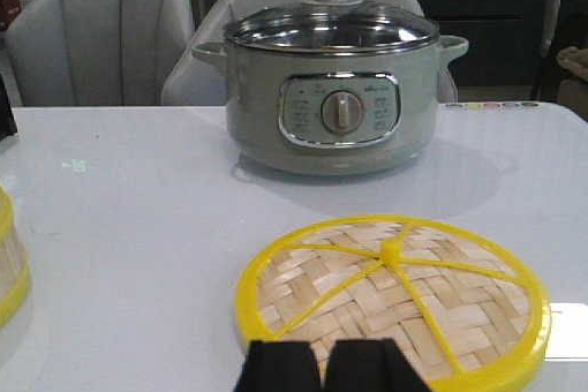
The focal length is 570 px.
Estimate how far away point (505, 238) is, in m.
0.51
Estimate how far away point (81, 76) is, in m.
1.46
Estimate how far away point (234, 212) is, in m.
0.55
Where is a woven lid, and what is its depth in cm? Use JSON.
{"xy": [421, 283], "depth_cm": 37.9}
